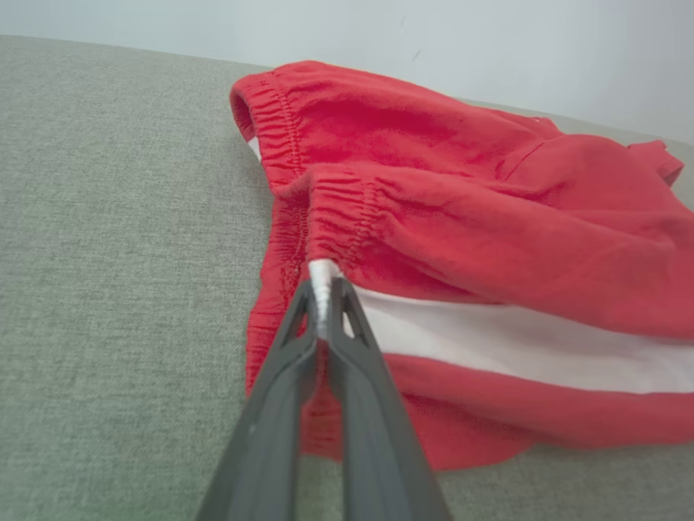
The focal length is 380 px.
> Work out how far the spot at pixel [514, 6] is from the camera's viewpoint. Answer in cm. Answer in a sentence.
The spot at pixel [514, 6] lies at roughly 54.7 centimetres from the camera.
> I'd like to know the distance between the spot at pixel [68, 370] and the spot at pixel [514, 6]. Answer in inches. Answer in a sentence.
The spot at pixel [68, 370] and the spot at pixel [514, 6] sit about 26.4 inches from each other.
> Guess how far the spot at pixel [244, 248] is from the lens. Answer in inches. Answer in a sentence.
The depth of the spot at pixel [244, 248] is 6.5 inches.
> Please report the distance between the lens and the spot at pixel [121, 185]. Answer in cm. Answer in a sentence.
From where the picture was taken, the spot at pixel [121, 185] is about 17.4 centimetres away.
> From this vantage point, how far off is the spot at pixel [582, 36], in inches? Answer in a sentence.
Seen from the camera, the spot at pixel [582, 36] lies at a depth of 23.1 inches.
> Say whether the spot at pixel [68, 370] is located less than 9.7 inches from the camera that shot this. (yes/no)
Yes.
